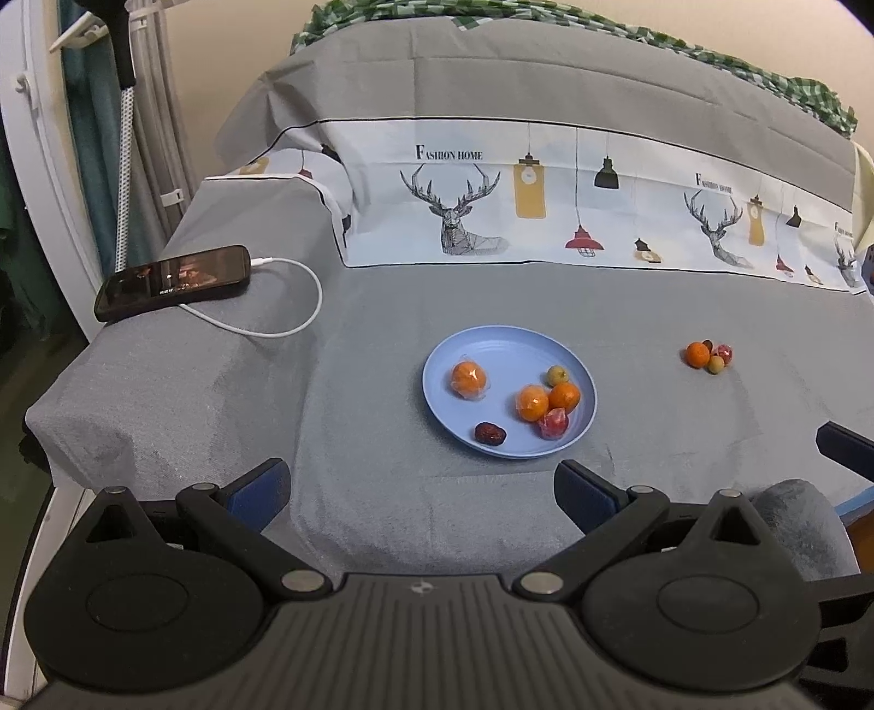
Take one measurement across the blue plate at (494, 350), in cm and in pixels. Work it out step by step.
Actual size ≈ 19.6 cm
Opposite edges: (423, 392), (596, 392)
Apparent size = 596 - 423 = 173 px
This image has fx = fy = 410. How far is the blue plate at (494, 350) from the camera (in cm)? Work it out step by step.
Depth = focal length · actual size / apparent size = 410 · 19.6 / 173 = 46.5 cm
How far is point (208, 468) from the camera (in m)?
0.244
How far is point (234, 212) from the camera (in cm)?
44.7
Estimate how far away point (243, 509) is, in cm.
10.0
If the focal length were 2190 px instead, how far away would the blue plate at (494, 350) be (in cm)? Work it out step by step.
Depth = focal length · actual size / apparent size = 2190 · 19.6 / 173 = 248.1 cm
